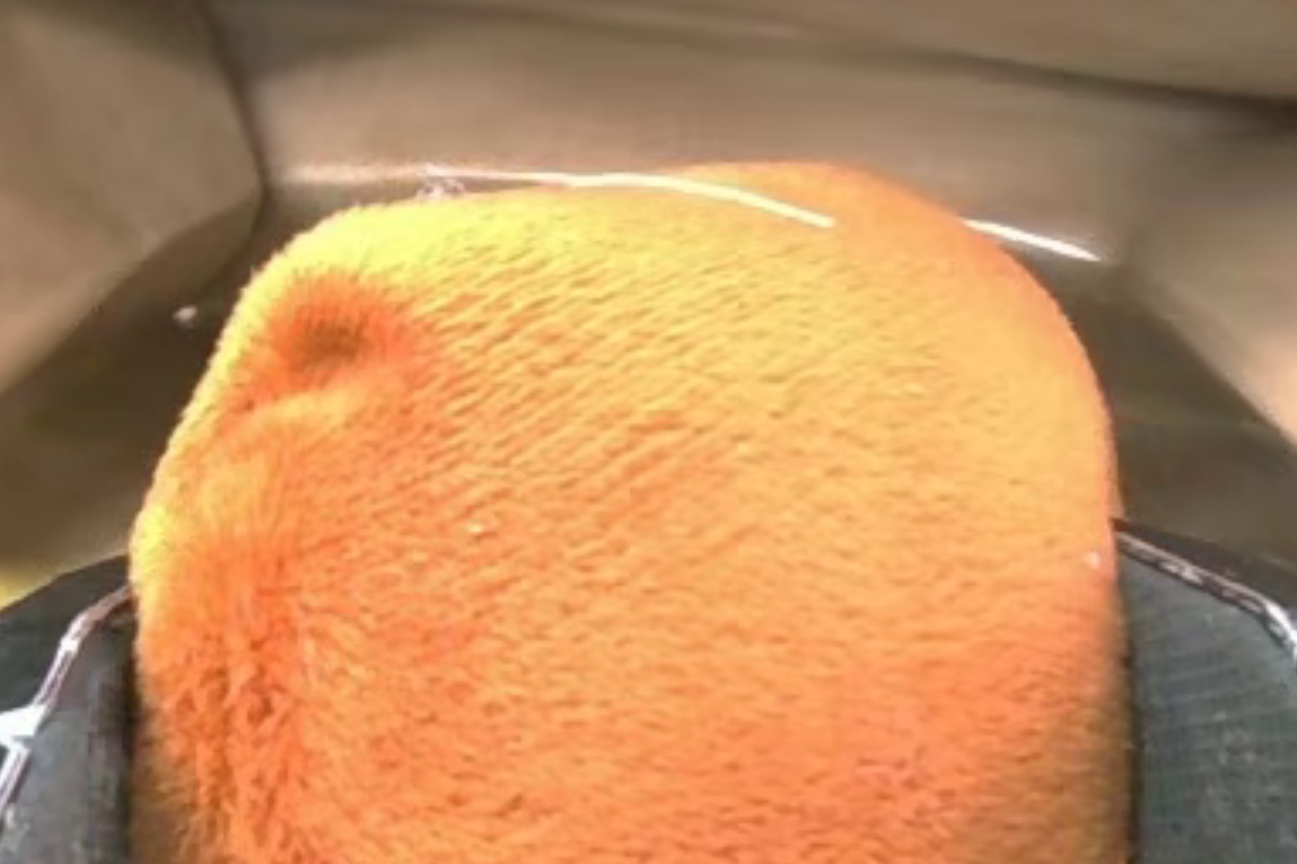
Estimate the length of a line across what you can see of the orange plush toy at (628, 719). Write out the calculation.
Physical size: about 6.2 cm
Edges: (138, 769), (1119, 671)
Size in the image = sqrt((1119 - 138)^2 + (769 - 671)^2) = 986 px
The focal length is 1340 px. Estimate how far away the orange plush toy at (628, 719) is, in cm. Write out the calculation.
Distance = focal length * physical size / size in the image = 1340 * 6.2 / 986 = 8.4 cm
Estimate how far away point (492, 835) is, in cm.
7.5
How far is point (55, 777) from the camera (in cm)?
7.0
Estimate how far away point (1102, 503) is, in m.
0.09
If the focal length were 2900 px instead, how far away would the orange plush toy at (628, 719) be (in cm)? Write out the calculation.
Distance = focal length * physical size / size in the image = 2900 * 6.2 / 986 = 18.2 cm
